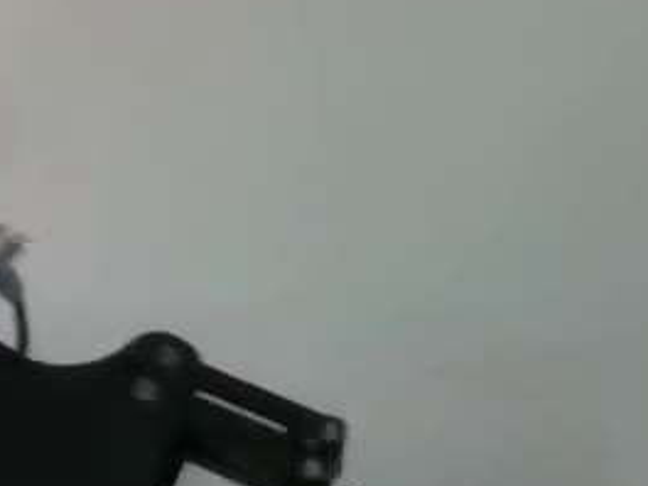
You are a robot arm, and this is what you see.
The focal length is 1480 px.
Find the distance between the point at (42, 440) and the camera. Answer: 33.5 cm
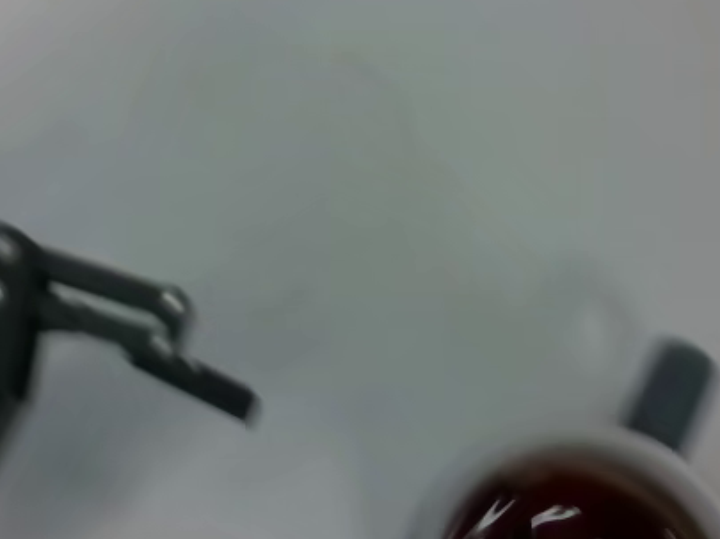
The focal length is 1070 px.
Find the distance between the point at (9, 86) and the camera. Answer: 40.3 cm
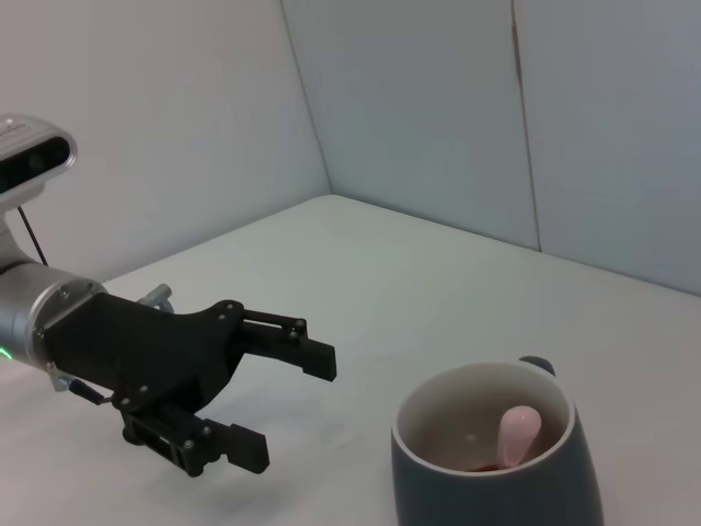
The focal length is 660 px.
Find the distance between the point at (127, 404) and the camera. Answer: 30.8 cm
